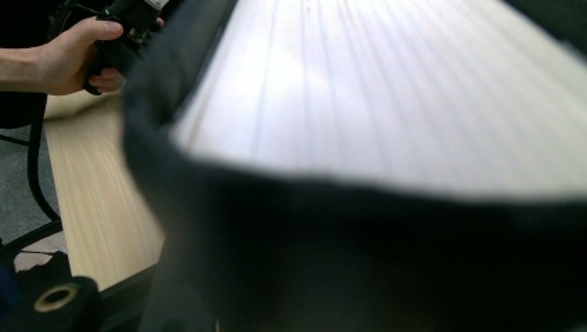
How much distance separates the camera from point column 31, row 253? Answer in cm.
32.8
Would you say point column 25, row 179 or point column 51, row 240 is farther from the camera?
point column 25, row 179
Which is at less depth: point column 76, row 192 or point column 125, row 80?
point column 76, row 192
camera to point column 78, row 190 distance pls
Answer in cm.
30.3
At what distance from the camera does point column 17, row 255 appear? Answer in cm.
33.0
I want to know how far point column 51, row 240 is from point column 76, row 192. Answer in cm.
9.8
